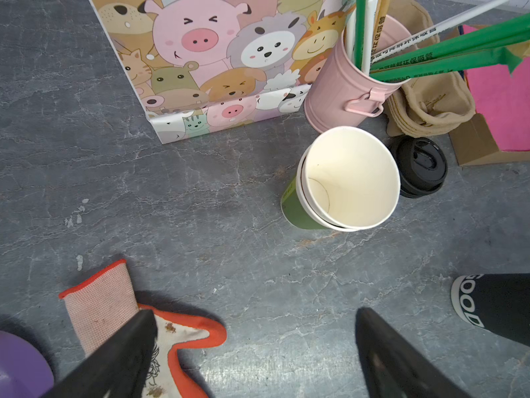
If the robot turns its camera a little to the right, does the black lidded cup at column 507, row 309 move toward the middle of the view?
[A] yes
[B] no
[A] yes

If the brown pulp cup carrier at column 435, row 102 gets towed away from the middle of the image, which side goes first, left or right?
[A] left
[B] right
[B] right

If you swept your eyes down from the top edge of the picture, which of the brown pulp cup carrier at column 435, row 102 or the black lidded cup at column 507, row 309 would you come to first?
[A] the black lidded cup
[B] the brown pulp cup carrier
[B] the brown pulp cup carrier

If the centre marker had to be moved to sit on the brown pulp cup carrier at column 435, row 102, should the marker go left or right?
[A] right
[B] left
[A] right

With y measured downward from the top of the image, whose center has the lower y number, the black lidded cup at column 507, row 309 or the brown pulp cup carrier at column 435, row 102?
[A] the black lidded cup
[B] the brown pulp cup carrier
[B] the brown pulp cup carrier

